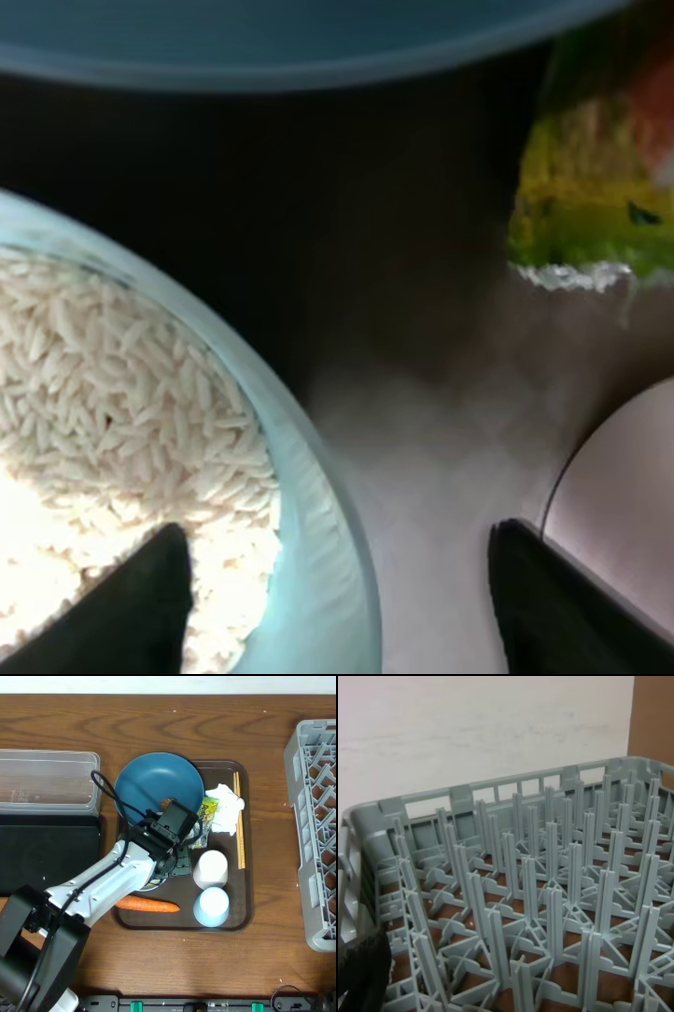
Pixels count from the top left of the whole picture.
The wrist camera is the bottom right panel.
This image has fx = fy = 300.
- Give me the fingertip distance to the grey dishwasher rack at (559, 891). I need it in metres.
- 0.151 metres
